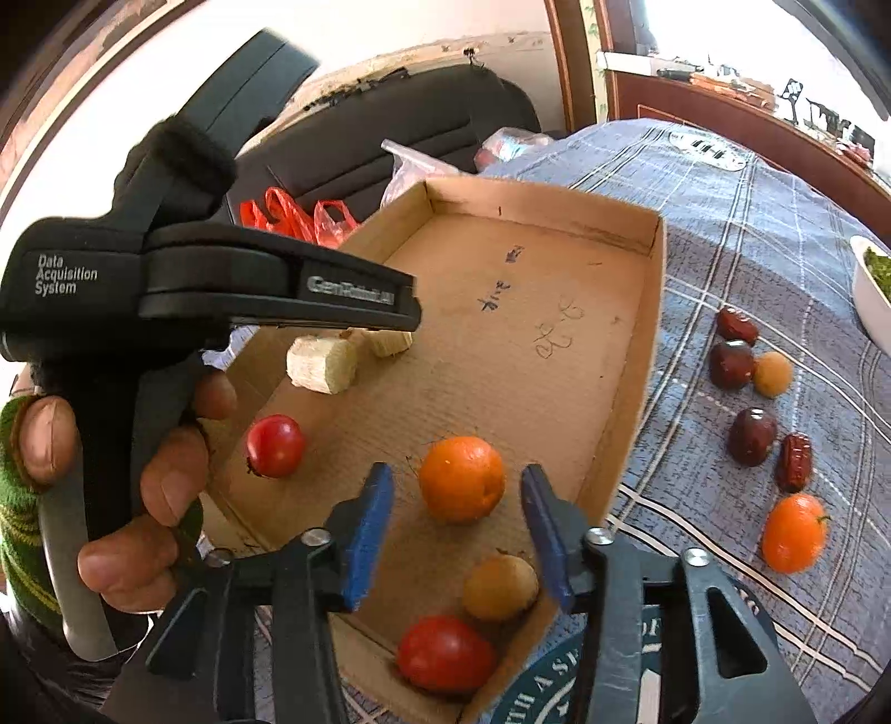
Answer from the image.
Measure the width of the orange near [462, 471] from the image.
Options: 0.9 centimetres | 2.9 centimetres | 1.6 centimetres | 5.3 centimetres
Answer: 2.9 centimetres
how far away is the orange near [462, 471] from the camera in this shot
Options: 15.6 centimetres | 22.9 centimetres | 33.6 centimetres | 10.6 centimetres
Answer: 10.6 centimetres
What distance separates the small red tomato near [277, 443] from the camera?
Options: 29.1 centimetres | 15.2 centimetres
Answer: 15.2 centimetres
